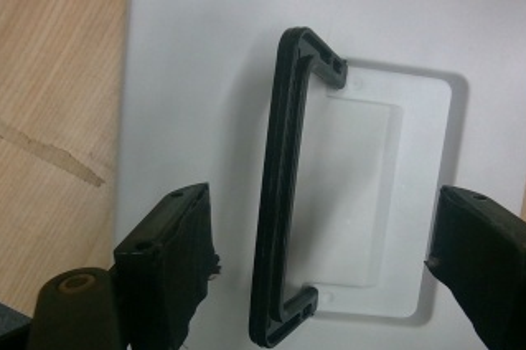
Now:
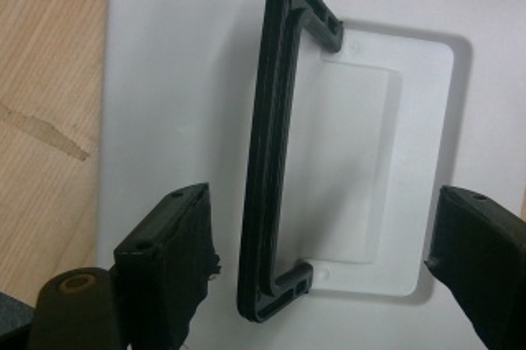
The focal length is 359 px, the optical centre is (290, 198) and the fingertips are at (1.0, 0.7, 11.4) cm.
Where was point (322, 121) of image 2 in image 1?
[327, 152]
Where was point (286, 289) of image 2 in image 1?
[293, 314]
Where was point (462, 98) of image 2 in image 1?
[459, 130]
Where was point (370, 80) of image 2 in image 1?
[372, 114]
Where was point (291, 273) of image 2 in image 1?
[297, 297]
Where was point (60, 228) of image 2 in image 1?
[75, 250]
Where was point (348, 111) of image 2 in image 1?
[352, 143]
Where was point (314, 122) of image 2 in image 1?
[319, 156]
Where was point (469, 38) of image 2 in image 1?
[465, 76]
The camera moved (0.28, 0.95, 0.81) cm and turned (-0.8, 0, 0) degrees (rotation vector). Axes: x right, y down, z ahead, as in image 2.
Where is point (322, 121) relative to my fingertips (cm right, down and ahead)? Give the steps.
Match in image 1: (327, 152)
Lens distortion: small
With the camera's turn undone = (327, 152) rotated by (0.8, 0, 0) degrees = (327, 147)
Shift in y = 147 - 121 = 26 px
Pixels from centre = 147 - 198 = -51 px
Depth = (focal length · move down - pixels from centre · move ahead) / shift = (359 · 0.95 - (-51) · 0.81) / 26 = (341.05 - (-41.31)) / 26 = 382.36 / 26 = 14.7 cm
Right of the camera = (x - centre x) · depth / focal length = (322 - 290) · 14.7 / 359 = 1.3 cm
Down from the camera = (y - centre y) · depth / focal length = (121 - 198) · 14.7 / 359 = -3.2 cm
Offset = (right, down, depth) - fingertips = (1.3, -3.2, 14.7) - (1.0, 0.7, 11.4) = (0.3, -3.9, 3.3) cm
Between the fingers? no
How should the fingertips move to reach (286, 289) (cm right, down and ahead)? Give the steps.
Match in image 1: (293, 314)
Lens distortion: small
With the camera's turn undone = (293, 314) rotated by (0.8, 0, 0) degrees = (293, 308)
Shift in y = 308 - 289 = 19 px
Pixels from centre = 308 - 198 = 110 px
Depth = (focal length · move down - pixels from centre · move ahead) / shift = (359 · 0.95 - 110 · 0.81) / 19 = (341.05 - 89.1) / 19 = 251.95 / 19 = 13.3 cm
Right of the camera = (x - centre x) · depth / focal length = (286 - 290) · 13.3 / 359 = -0.1 cm
Down from the camera = (y - centre y) · depth / focal length = (289 - 198) · 13.3 / 359 = 3.4 cm
Offset = (right, down, depth) - fingertips = (-0.1, 3.4, 13.3) - (1.0, 0.7, 11.4) = (-1.1, 2.7, 1.9) cm
Between the fingers? no
